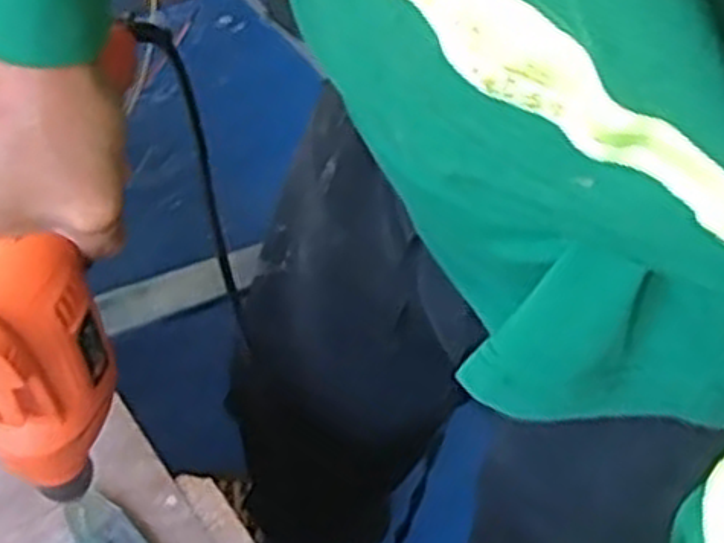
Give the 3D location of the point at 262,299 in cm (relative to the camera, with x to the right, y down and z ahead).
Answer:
(-8.0, 2.1, 79.1)

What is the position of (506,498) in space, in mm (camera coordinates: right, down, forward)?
(79, 127, 591)

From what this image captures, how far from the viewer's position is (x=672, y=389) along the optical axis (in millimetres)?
398

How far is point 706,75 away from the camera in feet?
0.764

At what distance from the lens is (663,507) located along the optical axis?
1.529 ft

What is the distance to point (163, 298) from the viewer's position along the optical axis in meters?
0.745

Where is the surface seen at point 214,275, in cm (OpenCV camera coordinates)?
(-11.4, 0.2, 75.9)

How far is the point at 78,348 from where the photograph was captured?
459mm

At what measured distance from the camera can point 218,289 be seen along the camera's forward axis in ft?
2.494

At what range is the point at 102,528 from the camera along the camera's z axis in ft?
2.030

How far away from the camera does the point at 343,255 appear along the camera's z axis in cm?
67.5

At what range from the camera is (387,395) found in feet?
2.441
